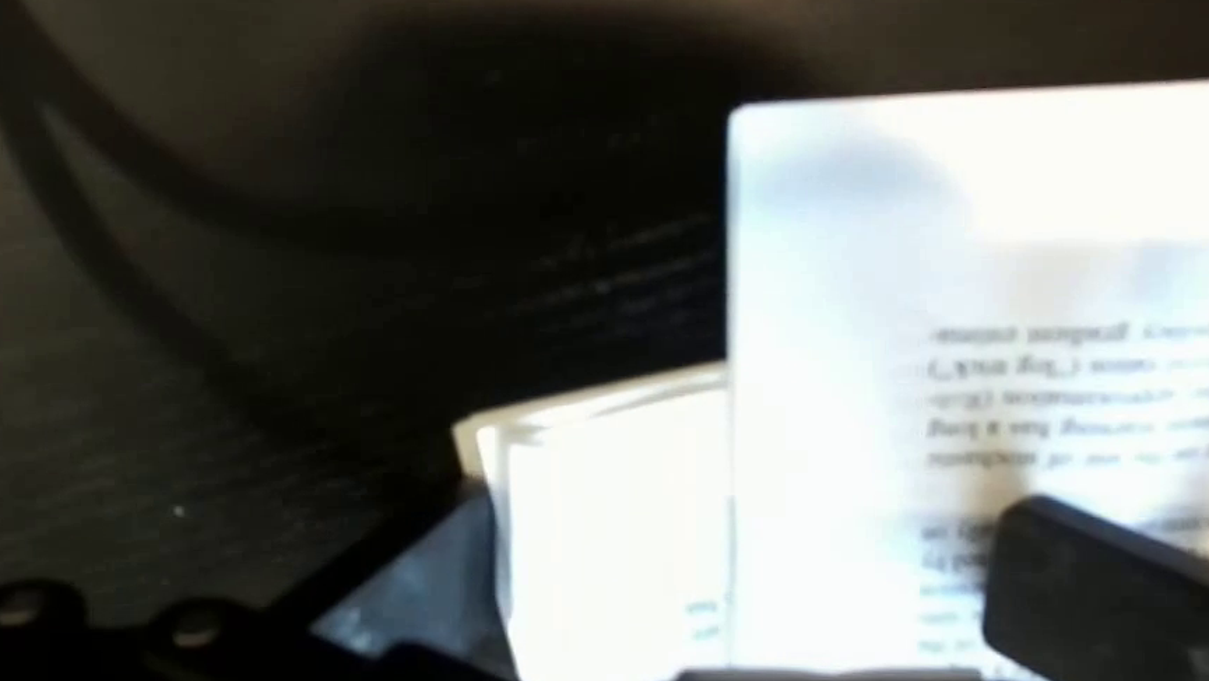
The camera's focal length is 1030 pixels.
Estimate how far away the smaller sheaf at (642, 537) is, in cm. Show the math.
Physical size ~ 3.3 cm
Opposite edges: (497, 556), (729, 526)
Size in pixels = sqrt((729 - 497)**2 + (556 - 526)**2) = 234 px
Distance from the camera = focal length * physical size / size in pixels = 1030 * 3.3 / 234 = 14.5 cm
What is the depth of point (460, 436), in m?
0.138
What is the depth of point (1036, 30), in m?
0.122
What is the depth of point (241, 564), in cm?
14.4
